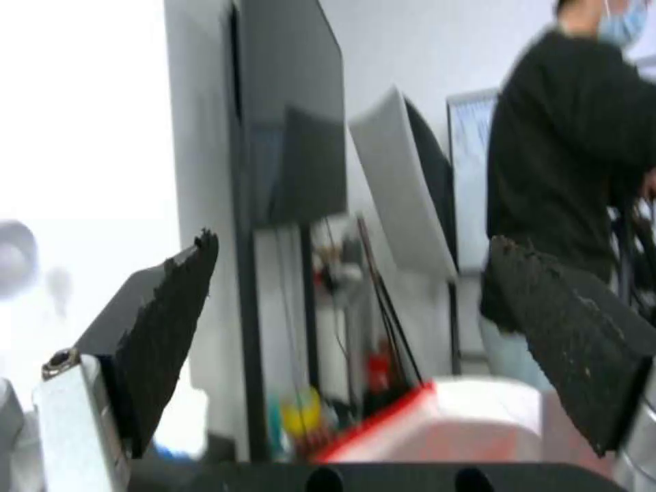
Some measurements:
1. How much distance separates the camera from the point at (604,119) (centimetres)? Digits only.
80.5
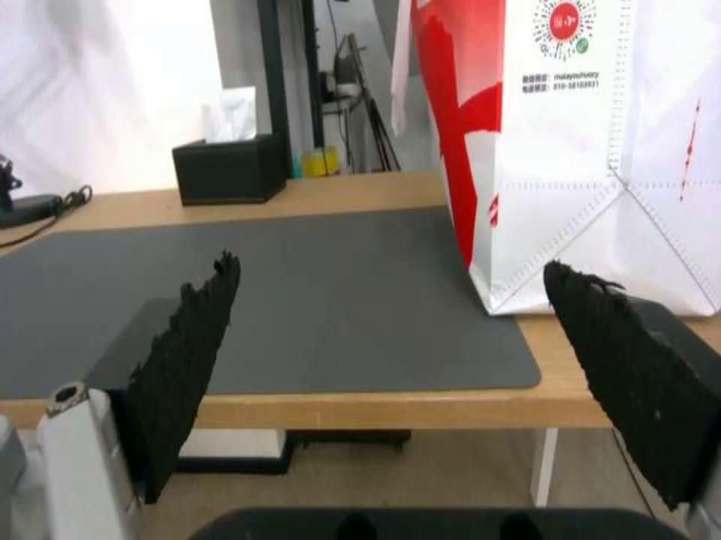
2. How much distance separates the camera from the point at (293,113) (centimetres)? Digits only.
115.5
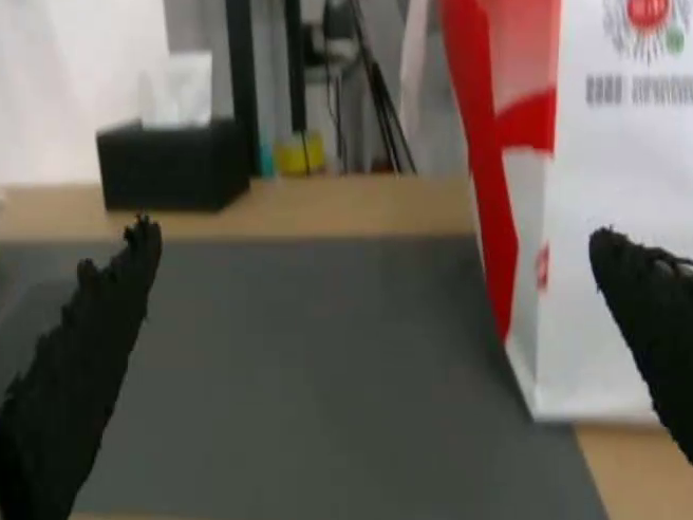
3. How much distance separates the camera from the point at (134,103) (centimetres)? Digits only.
93.3
